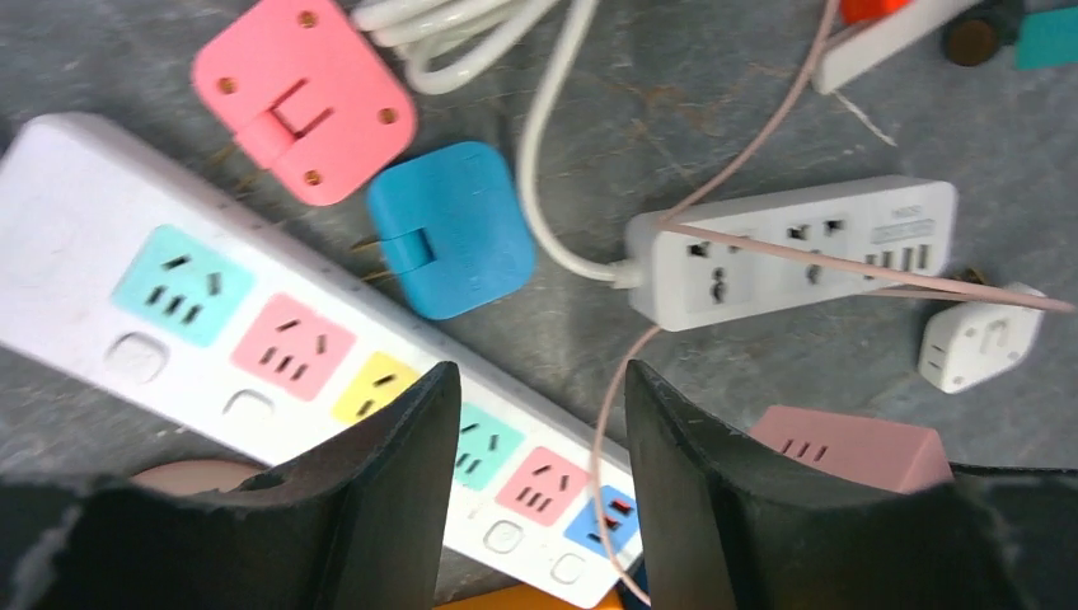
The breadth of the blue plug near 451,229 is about 0.058 metres.
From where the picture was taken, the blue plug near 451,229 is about 0.221 metres away.
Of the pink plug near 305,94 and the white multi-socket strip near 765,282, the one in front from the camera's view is the pink plug.
